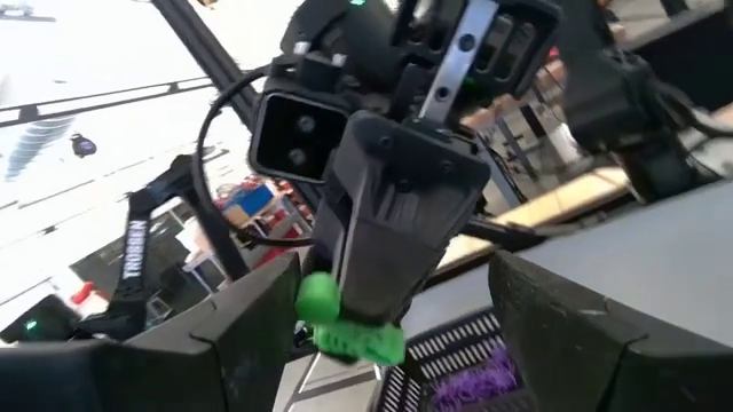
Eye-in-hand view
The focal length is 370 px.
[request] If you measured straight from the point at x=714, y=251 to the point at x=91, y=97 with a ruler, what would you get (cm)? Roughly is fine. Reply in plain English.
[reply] Around 378 cm, point to point.
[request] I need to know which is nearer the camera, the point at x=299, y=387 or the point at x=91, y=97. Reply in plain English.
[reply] The point at x=299, y=387 is closer.
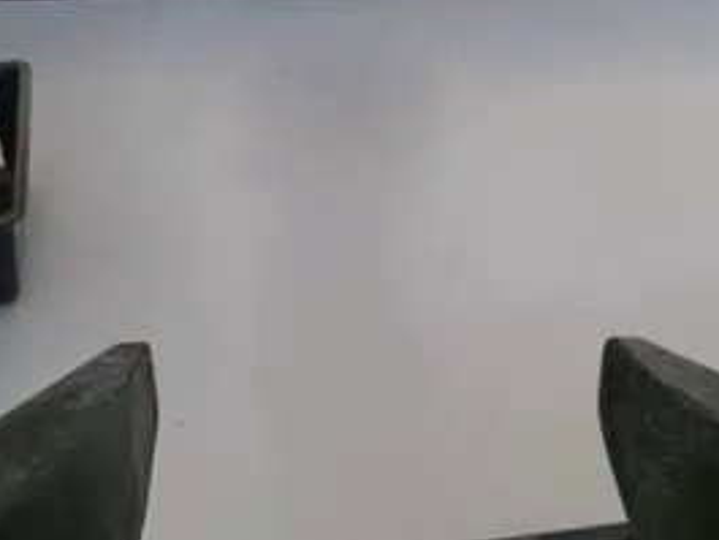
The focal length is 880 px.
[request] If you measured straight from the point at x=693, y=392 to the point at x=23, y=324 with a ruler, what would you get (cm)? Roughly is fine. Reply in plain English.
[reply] Around 29 cm, point to point.
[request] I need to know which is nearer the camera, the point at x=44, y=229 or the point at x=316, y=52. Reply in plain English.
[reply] The point at x=44, y=229 is closer.
